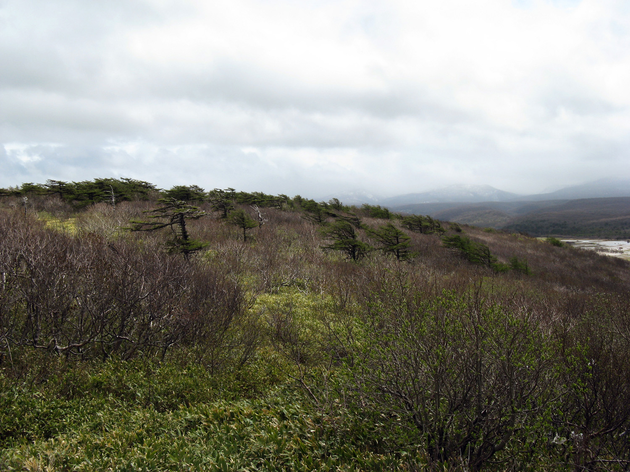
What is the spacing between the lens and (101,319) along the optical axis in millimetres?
6402

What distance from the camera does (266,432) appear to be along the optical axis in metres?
4.21

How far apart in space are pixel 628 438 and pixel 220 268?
11803 mm

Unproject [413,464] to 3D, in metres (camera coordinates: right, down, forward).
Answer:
(1.19, 2.75, 3.34)

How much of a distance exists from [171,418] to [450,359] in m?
4.53

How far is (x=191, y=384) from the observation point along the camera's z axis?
560 cm

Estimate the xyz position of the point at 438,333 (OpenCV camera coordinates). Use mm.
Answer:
(1827, 1439, 4105)

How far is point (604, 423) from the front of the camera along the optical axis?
15.1 ft

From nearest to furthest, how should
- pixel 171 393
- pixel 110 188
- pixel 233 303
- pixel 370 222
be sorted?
pixel 171 393 < pixel 233 303 < pixel 110 188 < pixel 370 222

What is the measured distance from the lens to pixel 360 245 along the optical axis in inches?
691

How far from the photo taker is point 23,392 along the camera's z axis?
4688 millimetres

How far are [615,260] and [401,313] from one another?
5647 cm

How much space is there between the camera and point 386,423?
4.03m

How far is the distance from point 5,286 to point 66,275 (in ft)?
3.85

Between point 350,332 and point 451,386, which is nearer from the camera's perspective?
point 451,386

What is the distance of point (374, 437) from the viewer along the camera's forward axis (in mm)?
3975

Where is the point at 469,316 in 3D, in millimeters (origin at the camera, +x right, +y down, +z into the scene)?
(2277, 1180, 4090)

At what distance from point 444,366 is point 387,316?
4.51ft

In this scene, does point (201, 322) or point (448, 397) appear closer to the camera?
point (448, 397)

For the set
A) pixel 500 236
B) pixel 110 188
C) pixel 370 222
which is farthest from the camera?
pixel 500 236

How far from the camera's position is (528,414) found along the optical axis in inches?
137

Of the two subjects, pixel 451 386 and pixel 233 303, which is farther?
pixel 233 303

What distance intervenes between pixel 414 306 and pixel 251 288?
909 centimetres
